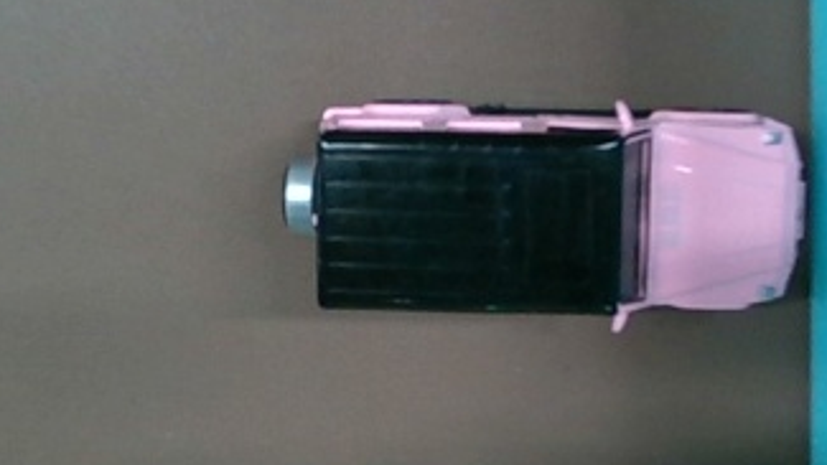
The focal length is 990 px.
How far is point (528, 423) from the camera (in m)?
0.281
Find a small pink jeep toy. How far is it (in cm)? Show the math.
Position in the image: (441, 207)
Endpoints: (286, 215), (802, 215)
Span in the image = 802 - 286 = 516 px
True span ≈ 12.7 cm
Distance = focal length * true span / span in the image = 990 * 12.7 / 516 = 24.4 cm
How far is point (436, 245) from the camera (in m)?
0.228
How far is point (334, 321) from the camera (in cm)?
28.0
